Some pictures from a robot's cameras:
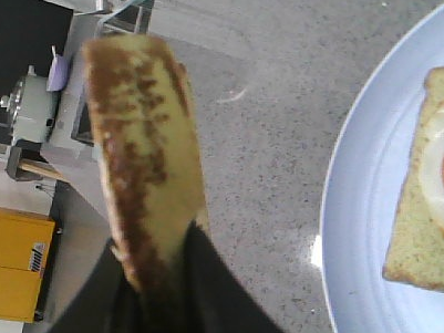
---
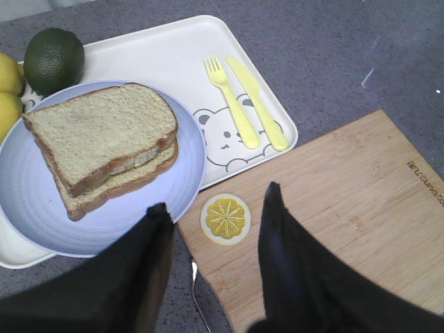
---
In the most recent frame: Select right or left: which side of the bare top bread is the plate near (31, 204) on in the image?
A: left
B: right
A: left
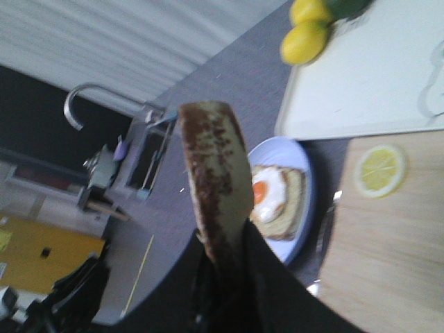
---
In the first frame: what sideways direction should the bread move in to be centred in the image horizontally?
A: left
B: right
B: right
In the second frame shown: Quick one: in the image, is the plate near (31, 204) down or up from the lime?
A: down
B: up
A: down
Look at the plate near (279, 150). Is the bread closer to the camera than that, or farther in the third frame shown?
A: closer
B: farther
A: closer
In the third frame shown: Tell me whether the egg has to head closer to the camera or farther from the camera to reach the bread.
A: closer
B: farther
A: closer
